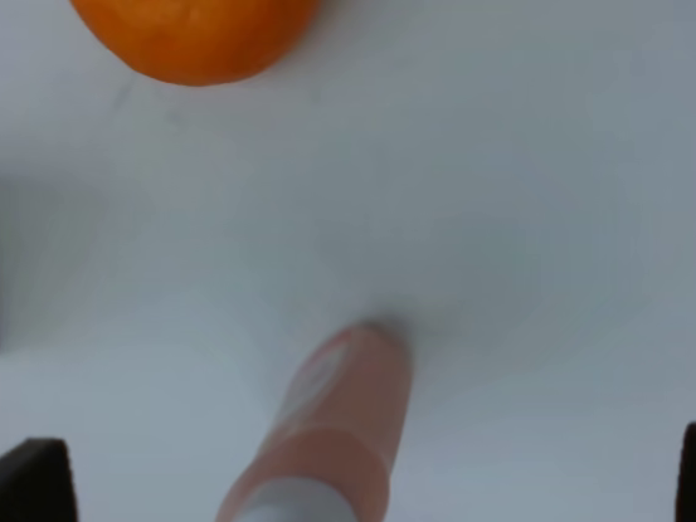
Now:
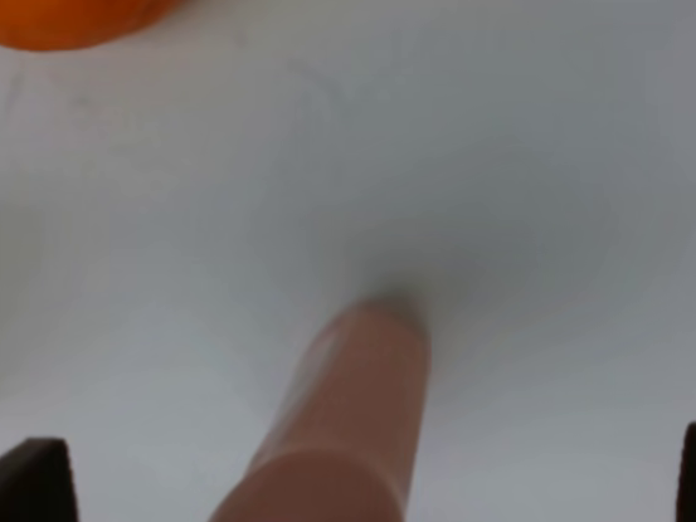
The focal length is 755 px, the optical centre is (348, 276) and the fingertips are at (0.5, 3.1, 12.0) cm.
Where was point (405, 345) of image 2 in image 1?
[393, 359]
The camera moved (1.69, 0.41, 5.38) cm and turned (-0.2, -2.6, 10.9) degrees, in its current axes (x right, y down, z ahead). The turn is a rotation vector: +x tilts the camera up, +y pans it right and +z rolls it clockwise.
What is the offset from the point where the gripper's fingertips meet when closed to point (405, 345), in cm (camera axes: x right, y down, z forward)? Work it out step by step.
Same point in image 1: (393, 359)
Lens distortion: small
Corrected for the turn = (393, 359) rotated by (0.2, 2.6, -10.9) degrees = (442, 343)
Disparity in x = 442 − 405 = 37 px
Pixels from centre = 442 − 348 = 94 px
Depth = (focal length × move right − pixels from centre × move ahead) ÷ disparity = (755 × 1.69 − 94 × 5.38) ÷ 37 = (1275.95 − 505.72) ÷ 37 = 770.23 ÷ 37 = 20.8 cm
Right of the camera = (x − centre x) × depth ÷ focal length = (405 − 348) × 20.8 ÷ 755 = 1.6 cm
Down from the camera = (y − centre y) × depth ÷ focal length = (345 − 276) × 20.8 ÷ 755 = 1.9 cm
Offset = (right, down, depth) − fingertips = (1.6, 1.9, 20.8) − (0.5, 3.1, 12.0) = (1.1, -1.2, 8.8) cm
Would closing now pinch that exact spot? no
